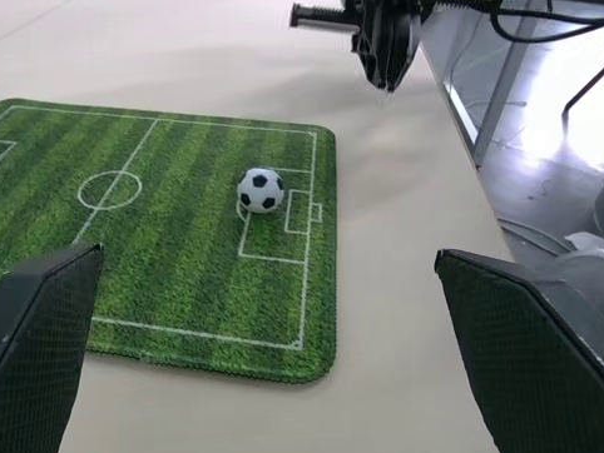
Ignore everything else; how wide is the ball (centimetres)?

2.2 centimetres

